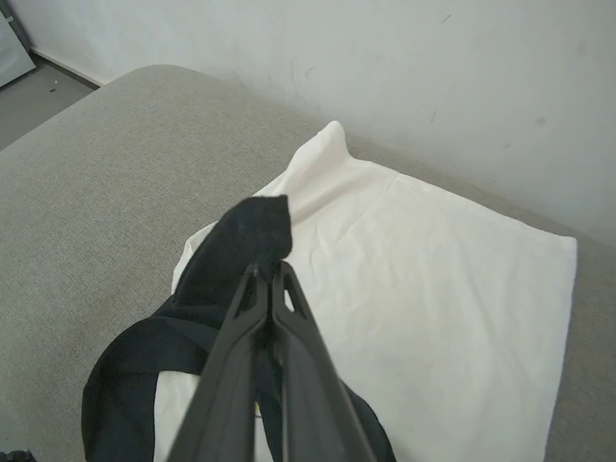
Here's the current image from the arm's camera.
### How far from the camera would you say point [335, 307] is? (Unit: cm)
27.7 cm

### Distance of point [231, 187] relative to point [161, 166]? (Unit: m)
0.099 m

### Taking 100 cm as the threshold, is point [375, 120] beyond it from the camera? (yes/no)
no

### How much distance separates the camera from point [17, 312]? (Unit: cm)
28.7 cm

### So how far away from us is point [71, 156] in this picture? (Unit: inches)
15.1 in

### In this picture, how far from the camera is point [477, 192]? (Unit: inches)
15.1 in

